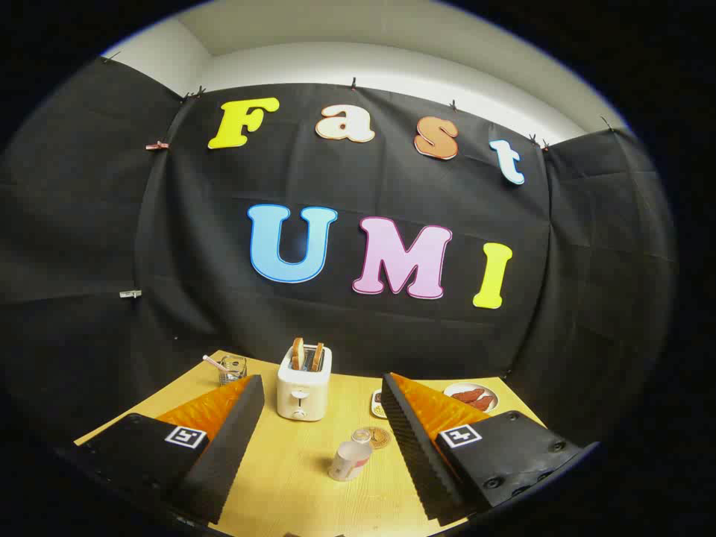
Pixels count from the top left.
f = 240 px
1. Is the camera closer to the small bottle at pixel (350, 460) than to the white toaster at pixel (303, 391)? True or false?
True.
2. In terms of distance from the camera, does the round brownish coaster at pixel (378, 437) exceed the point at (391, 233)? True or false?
False.
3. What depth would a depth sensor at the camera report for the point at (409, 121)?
89.1 cm.
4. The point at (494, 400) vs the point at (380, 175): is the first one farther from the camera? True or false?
False.
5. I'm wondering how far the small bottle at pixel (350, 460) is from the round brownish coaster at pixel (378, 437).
20.2 cm.
